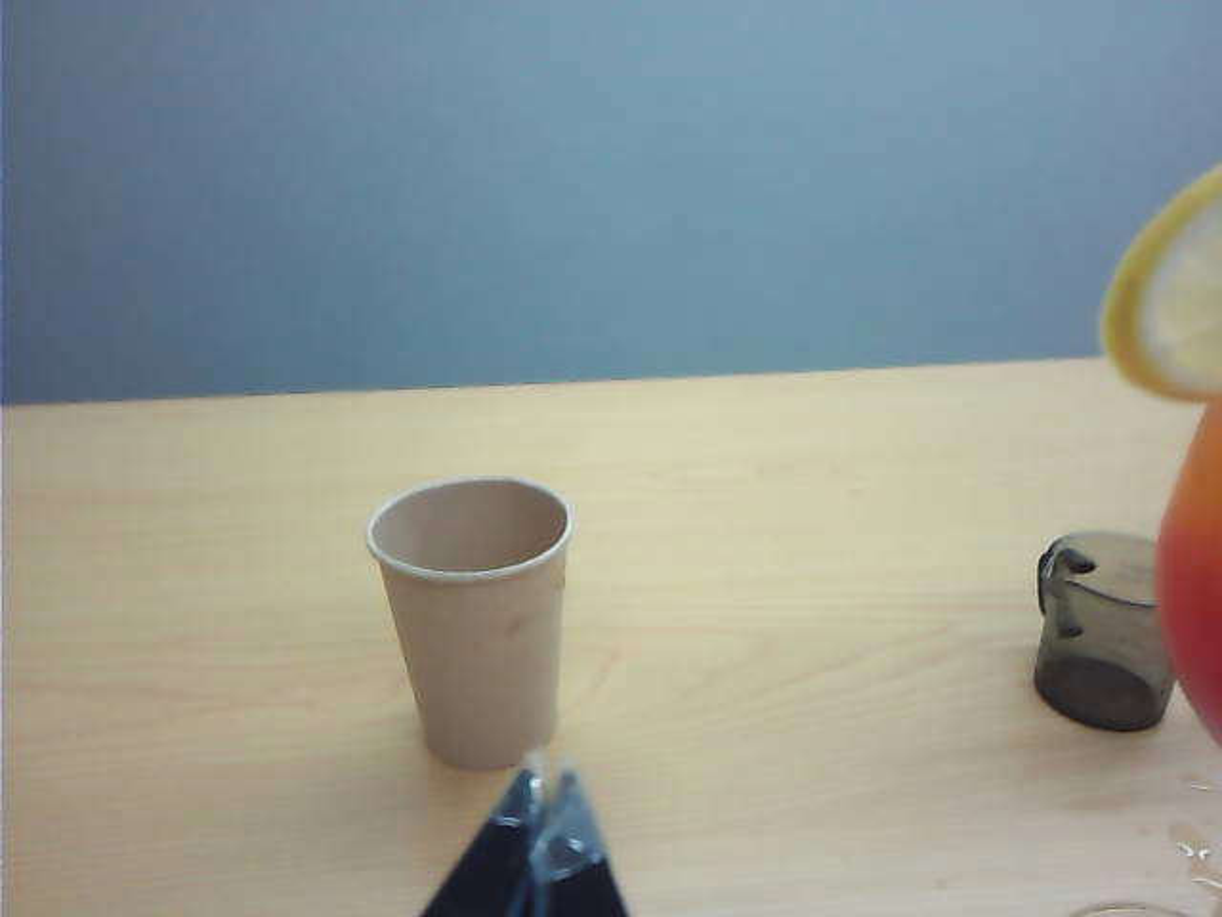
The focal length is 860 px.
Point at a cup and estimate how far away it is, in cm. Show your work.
Pixel: (468, 549)
Endpoints: (469, 478), (469, 767)
Span in the image = 767 − 478 = 289 px
Real span ≈ 10.9 cm
Depth = focal length × real span / span in the image = 860 × 10.9 / 289 = 32.4 cm
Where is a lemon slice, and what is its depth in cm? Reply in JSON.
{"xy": [1165, 295], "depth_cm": 16.3}
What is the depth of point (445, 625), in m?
0.29
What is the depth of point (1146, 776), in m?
0.32
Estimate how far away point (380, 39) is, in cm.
61.0
